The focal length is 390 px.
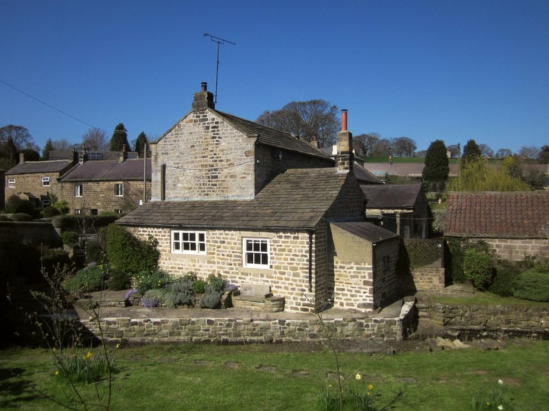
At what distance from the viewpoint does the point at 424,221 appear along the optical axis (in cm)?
2842

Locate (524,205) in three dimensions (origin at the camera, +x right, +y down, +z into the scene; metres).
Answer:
(12.58, -0.02, 19.55)

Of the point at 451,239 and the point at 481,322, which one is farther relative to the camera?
the point at 451,239

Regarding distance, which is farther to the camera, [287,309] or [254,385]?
[287,309]

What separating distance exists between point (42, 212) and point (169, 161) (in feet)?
84.4

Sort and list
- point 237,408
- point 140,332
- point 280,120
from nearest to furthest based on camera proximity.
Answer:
point 237,408, point 140,332, point 280,120

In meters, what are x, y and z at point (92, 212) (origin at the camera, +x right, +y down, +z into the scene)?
(-18.76, 0.67, 40.00)

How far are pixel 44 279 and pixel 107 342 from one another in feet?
27.3

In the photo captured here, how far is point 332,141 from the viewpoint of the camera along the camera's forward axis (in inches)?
2279

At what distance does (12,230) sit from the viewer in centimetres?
2002

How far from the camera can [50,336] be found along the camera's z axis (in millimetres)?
13797

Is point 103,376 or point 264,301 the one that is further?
point 264,301

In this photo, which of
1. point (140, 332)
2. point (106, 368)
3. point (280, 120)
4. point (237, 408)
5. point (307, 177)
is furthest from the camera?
point (280, 120)

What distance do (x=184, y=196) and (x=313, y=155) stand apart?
779 cm

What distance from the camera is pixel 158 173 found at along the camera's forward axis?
66.3 ft

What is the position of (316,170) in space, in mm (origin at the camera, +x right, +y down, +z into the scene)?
(1964, -1612, 18078)

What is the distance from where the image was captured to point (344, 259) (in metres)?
14.7

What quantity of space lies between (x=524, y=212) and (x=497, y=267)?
3.71 metres

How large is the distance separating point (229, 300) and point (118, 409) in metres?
7.68

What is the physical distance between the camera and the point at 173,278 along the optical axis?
17.2 metres

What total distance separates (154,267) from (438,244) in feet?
43.5

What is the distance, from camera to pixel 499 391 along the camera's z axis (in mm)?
7828

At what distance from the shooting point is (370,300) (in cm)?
1416
